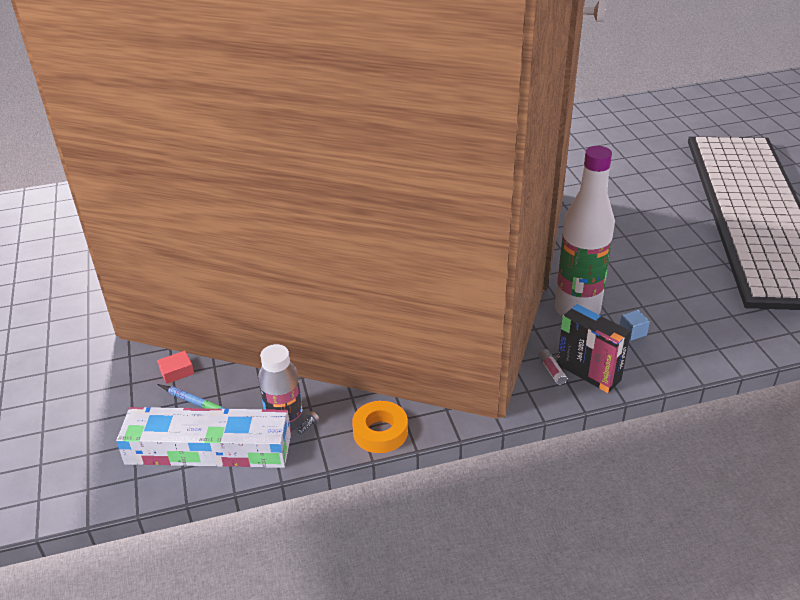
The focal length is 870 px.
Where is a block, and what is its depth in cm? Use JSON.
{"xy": [175, 367], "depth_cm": 104.9}
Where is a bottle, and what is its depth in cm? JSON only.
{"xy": [280, 384], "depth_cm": 94.1}
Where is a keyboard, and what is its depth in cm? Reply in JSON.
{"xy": [753, 217], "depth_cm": 126.2}
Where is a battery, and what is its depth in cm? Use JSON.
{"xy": [552, 367], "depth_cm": 103.9}
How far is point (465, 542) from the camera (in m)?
1.658
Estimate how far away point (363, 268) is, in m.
0.915
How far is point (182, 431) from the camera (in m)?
0.939
